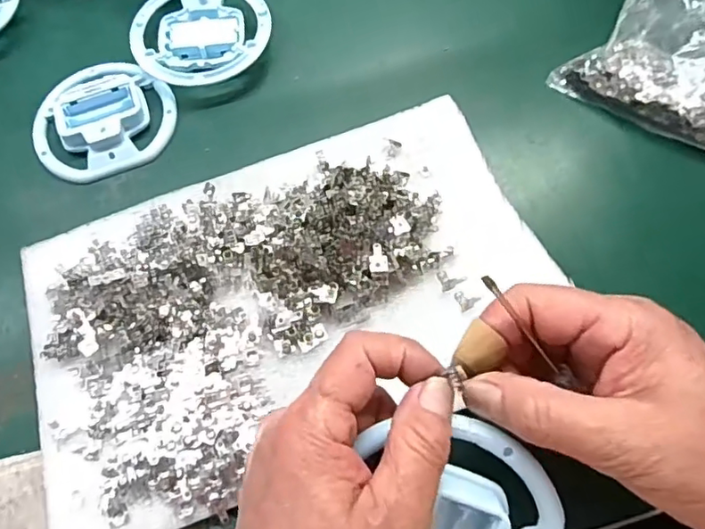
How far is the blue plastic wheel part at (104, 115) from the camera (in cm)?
40.4
